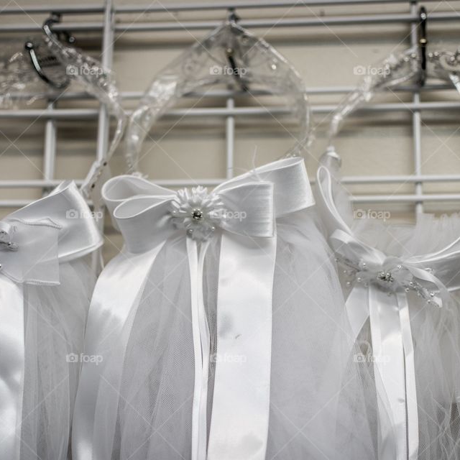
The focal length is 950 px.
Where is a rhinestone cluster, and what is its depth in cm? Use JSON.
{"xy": [385, 277], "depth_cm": 70.1}
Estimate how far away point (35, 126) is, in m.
0.838
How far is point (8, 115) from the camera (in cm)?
82.7
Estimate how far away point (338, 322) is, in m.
0.681
